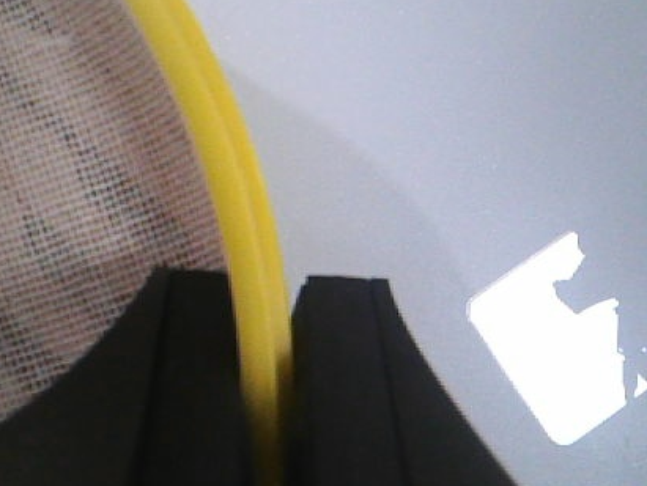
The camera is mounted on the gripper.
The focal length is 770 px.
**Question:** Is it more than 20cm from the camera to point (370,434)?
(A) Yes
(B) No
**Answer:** B

